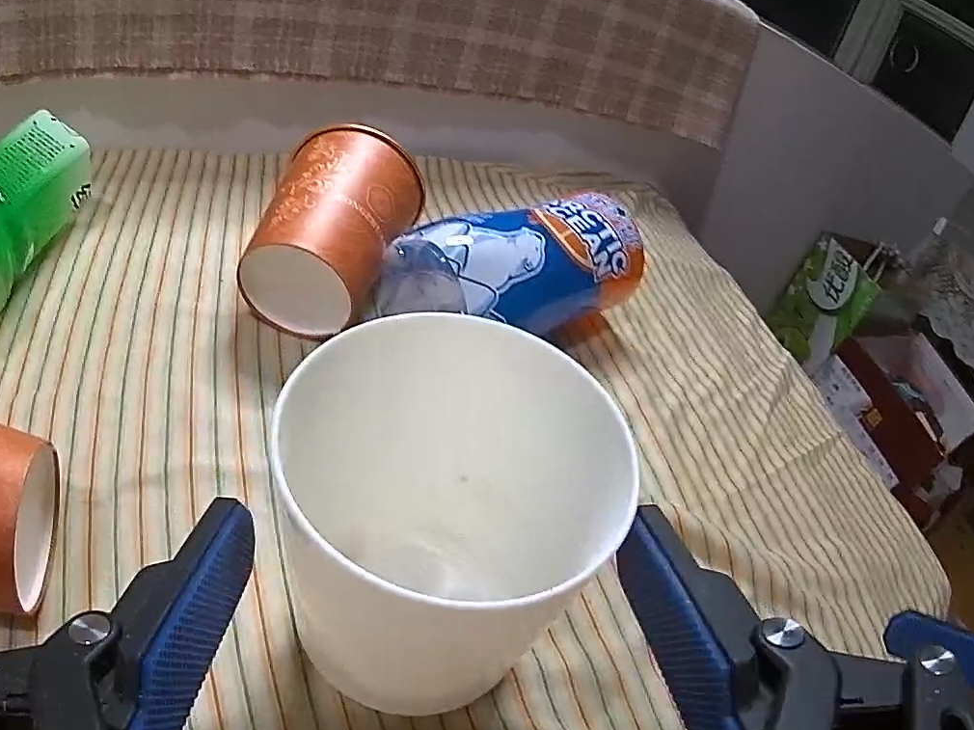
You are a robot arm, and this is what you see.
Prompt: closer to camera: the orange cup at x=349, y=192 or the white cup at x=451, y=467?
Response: Pretty sure it's the white cup.

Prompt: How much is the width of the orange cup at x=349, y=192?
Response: About 5 centimeters.

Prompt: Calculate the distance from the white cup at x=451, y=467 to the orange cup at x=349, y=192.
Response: Somewhere around 14 centimeters.

